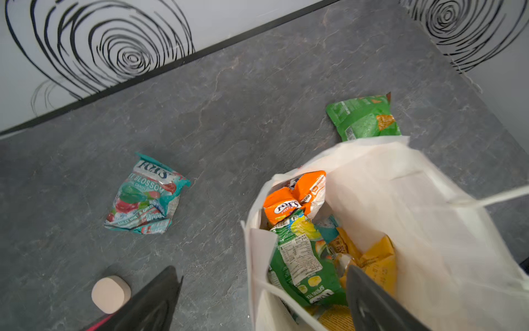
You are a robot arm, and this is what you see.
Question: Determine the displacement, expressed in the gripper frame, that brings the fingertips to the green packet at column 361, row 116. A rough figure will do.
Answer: Right 20 centimeters; up 1 centimeter; forward 31 centimeters.

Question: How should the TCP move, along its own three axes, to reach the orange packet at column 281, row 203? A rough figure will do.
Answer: Move the gripper 3 centimeters to the right, 7 centimeters down and 15 centimeters forward.

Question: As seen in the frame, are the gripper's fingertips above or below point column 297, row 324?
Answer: The gripper's fingertips appear above point column 297, row 324 in the frame.

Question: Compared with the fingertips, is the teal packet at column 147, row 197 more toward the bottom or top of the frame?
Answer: The teal packet at column 147, row 197 is nearer the top of the frame than the fingertips.

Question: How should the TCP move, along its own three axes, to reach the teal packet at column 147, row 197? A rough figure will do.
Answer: The hand-frame displacement from the fingertips to the teal packet at column 147, row 197 is 20 centimeters to the left, 10 centimeters down and 21 centimeters forward.

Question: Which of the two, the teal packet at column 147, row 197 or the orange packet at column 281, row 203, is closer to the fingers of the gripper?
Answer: The orange packet.

